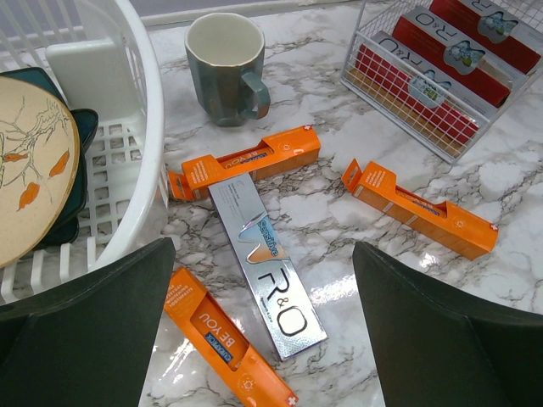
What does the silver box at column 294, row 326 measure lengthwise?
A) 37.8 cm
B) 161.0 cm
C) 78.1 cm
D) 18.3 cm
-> D)
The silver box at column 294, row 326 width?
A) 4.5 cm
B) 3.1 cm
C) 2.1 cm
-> A)
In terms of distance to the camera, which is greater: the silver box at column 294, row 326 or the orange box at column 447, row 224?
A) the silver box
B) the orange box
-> B)
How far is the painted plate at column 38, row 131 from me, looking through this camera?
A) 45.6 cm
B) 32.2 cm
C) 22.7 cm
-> B)
